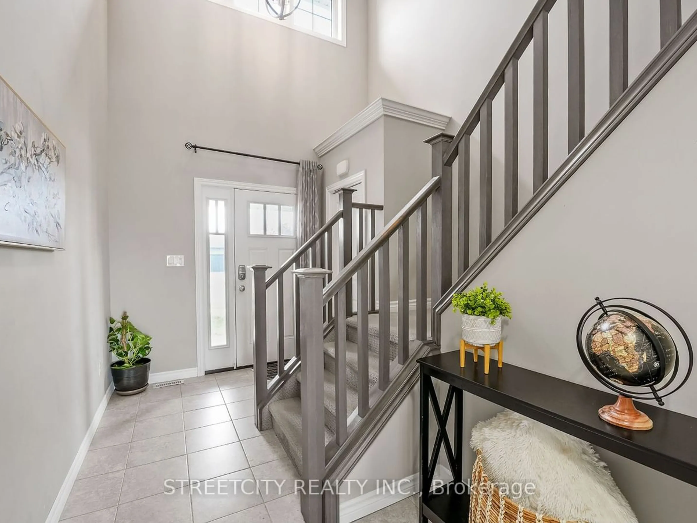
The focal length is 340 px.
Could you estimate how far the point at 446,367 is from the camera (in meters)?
1.50

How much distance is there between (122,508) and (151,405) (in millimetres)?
1349

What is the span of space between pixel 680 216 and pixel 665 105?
0.36m

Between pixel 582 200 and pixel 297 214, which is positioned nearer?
pixel 582 200

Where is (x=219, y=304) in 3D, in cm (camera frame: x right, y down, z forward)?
(-147, 49, 388)

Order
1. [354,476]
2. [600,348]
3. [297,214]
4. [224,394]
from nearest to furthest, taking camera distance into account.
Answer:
[600,348] < [354,476] < [224,394] < [297,214]

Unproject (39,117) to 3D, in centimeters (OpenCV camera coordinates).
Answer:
(-151, -70, 166)

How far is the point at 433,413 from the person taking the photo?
6.14 feet

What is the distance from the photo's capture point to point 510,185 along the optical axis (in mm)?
1604

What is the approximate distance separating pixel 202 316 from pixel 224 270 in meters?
0.55

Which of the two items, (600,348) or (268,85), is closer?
(600,348)

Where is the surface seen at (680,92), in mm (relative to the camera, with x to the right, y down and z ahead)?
(1046, -532, 1070)

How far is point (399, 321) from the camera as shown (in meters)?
1.86

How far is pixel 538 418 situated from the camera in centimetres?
114

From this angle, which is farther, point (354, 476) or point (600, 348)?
point (354, 476)

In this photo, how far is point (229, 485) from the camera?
1.94m

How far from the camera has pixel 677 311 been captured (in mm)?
1086

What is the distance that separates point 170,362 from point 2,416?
249 cm

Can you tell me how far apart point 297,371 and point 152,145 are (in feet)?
9.15

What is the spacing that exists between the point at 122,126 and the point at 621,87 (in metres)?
4.01

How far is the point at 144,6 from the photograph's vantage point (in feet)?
11.6

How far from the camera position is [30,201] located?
1502mm

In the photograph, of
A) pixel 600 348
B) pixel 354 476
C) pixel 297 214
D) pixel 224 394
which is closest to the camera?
pixel 600 348
